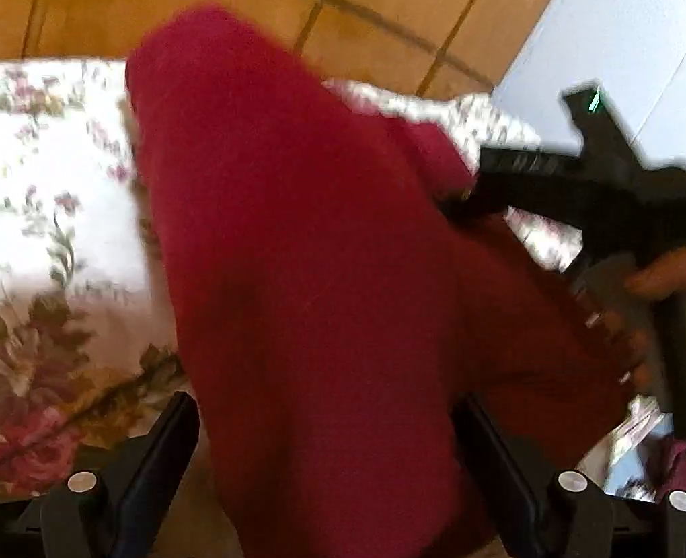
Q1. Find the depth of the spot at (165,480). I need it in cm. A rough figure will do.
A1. 8 cm

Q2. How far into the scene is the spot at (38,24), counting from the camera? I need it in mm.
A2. 282 mm

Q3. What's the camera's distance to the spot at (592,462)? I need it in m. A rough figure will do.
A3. 0.23 m

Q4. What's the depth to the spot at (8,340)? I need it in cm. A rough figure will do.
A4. 11 cm

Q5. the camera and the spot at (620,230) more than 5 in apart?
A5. yes

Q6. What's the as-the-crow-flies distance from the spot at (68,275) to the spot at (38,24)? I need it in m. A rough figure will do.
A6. 0.36 m

